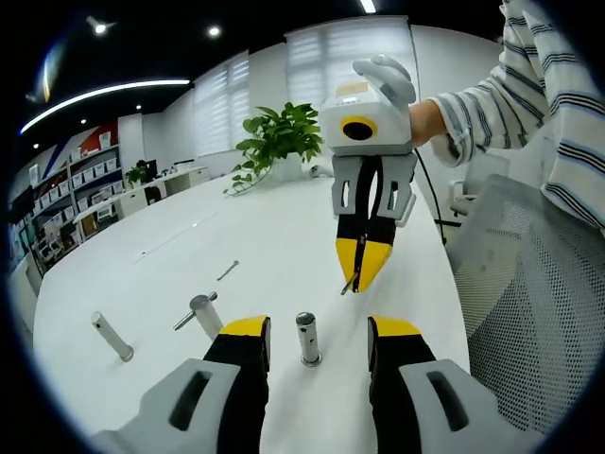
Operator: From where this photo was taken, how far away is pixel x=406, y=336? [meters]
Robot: 0.078 m
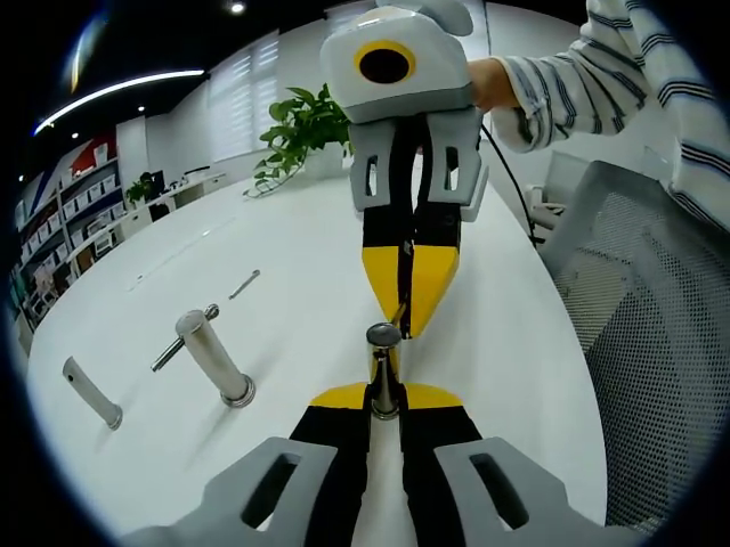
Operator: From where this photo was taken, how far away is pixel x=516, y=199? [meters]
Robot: 2.019 m
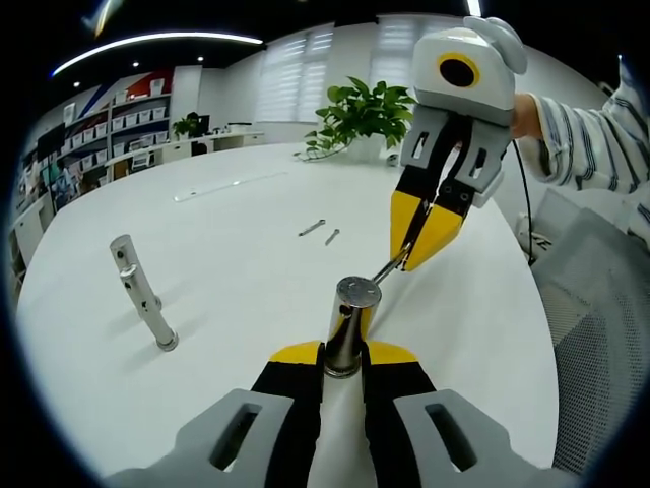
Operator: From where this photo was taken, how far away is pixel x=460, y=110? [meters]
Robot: 0.118 m
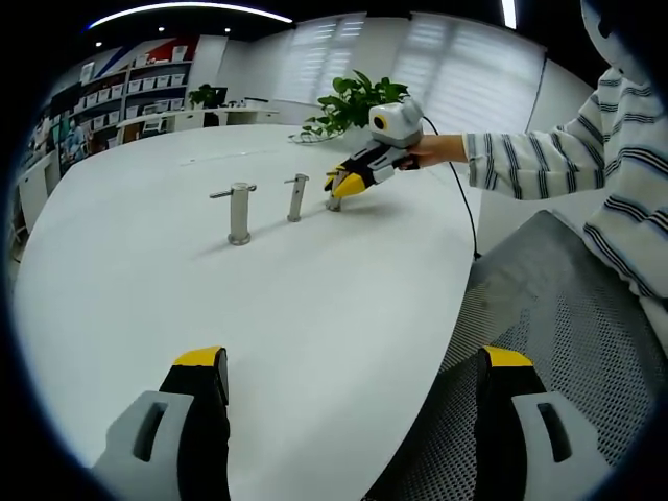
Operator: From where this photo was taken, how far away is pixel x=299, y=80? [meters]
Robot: 2.727 m
